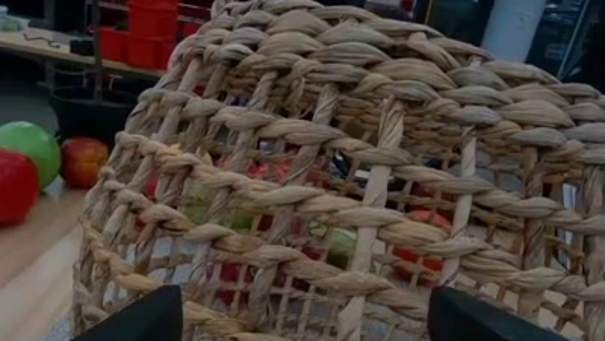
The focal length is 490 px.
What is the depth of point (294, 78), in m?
0.151
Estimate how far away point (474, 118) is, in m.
0.156
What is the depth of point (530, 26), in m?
4.123
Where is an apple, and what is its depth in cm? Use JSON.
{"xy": [82, 149], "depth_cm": 61.3}
